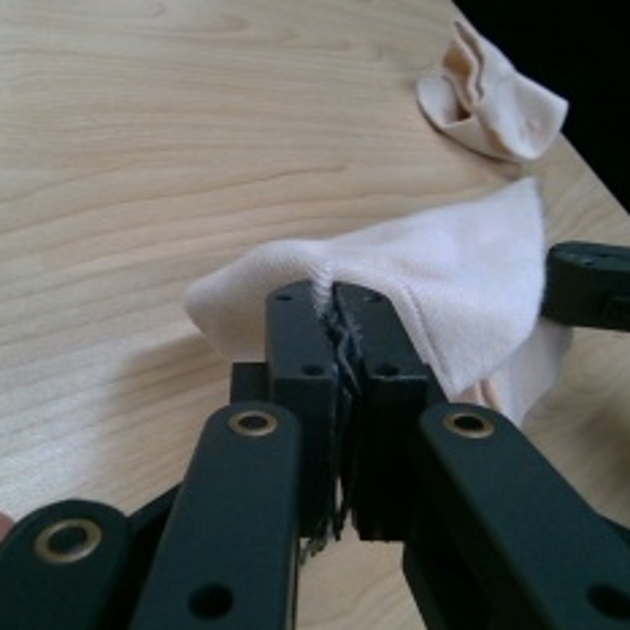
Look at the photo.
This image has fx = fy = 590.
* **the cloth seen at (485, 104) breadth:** 8.1 cm
